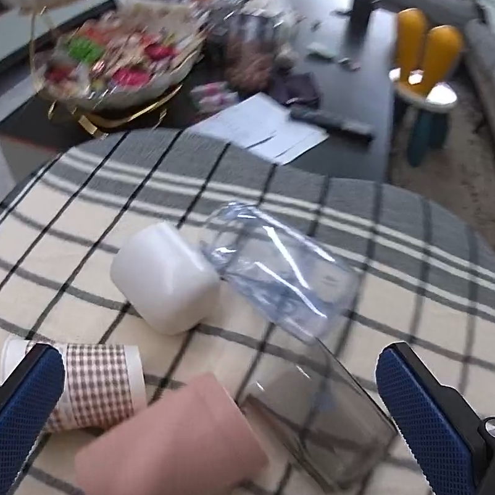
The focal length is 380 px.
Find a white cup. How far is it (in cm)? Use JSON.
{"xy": [165, 287], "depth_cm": 26.6}
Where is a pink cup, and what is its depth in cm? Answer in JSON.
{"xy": [170, 450], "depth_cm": 18.7}
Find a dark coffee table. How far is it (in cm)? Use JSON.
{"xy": [361, 74], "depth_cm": 79.2}
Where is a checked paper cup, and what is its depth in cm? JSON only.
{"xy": [96, 386], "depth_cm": 21.6}
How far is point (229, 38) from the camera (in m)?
0.65
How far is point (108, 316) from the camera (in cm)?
30.3
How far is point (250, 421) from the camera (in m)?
0.26
